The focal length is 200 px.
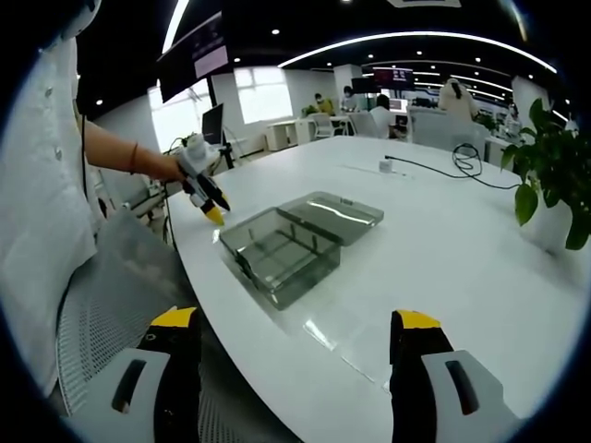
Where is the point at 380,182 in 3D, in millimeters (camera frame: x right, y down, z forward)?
(235, -121, 500)

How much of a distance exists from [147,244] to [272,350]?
0.296m

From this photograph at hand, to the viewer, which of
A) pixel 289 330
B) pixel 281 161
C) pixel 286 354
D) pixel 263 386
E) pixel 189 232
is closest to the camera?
pixel 263 386

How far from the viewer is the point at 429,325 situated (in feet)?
0.254

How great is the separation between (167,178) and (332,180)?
0.441m

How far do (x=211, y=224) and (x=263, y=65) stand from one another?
6040mm

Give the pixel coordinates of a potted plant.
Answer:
[554,176]

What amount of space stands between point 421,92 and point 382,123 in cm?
478.4

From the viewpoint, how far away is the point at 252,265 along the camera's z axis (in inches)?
11.93

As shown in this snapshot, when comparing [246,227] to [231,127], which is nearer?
[246,227]

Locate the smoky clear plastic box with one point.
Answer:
[282,254]

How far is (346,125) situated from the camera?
3.206 metres

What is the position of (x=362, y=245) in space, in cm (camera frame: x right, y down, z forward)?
(10.7, 3.3, 30.3)

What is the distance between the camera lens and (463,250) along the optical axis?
9.33 inches

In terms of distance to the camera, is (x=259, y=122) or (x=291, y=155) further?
(x=259, y=122)

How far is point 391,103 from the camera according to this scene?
2141 mm

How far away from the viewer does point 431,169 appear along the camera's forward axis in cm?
54.3

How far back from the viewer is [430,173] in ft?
1.708

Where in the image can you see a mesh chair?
(121, 278)

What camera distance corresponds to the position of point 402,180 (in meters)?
0.497
